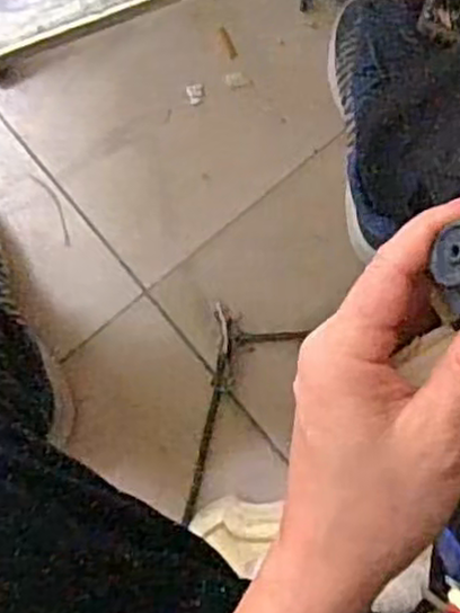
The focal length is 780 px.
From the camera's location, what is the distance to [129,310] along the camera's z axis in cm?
83.0

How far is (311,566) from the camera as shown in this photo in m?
0.30

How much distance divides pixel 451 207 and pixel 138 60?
59.5 centimetres

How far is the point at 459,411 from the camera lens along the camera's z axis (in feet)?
0.95

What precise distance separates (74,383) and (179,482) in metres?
0.14

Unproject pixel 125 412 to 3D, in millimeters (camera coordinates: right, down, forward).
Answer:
(-102, 103, 817)

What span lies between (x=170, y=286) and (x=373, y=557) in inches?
22.09

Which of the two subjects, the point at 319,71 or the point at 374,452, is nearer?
the point at 374,452

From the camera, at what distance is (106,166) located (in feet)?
2.75

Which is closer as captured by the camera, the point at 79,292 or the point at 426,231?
the point at 426,231

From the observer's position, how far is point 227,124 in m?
0.83

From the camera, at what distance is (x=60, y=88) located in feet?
2.73

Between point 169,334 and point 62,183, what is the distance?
0.20 m

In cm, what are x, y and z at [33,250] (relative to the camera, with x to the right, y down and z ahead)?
(-20.2, -6.0, 83.6)

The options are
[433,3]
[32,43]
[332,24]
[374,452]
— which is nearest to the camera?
[374,452]

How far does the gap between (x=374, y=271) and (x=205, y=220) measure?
54.0cm

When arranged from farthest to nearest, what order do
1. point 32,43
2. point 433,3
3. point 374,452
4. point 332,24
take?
point 332,24
point 433,3
point 32,43
point 374,452

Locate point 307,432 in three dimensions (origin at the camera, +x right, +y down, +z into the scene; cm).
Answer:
(2.9, 4.7, 30.2)

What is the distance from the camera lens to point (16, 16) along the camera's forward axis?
360 millimetres

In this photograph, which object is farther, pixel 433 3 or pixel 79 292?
pixel 79 292

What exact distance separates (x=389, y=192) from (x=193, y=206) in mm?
213

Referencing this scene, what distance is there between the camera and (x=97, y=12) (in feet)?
1.19

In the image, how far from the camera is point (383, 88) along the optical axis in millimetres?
759
